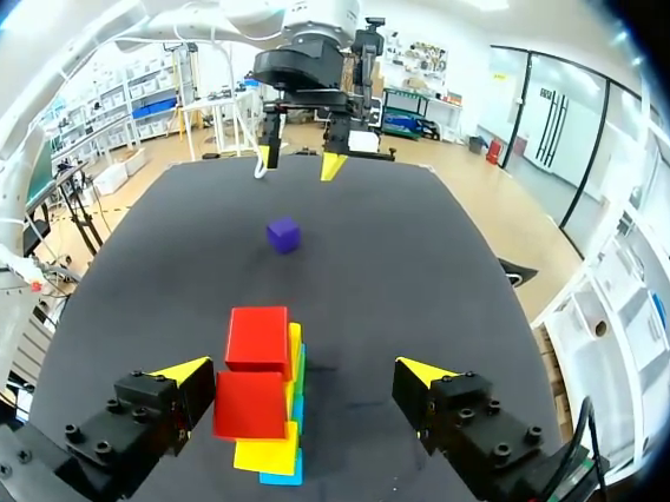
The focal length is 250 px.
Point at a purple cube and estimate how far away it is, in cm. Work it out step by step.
Position in the image: (283, 232)
Opposite edges: (278, 221), (291, 251)
Size in the image = √((291 - 278)² + (251 - 221)²) = 33 px
Real size ≈ 4.3 cm
Depth = focal length × real size / size in the image = 250 × 4.3 / 33 = 32.6 cm
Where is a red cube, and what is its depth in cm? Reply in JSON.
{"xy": [260, 336], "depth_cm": 11.0}
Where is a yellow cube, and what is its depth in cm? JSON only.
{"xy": [264, 456], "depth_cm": 9.6}
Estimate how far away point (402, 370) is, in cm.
9.6
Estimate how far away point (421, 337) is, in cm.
24.1
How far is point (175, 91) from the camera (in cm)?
287.0
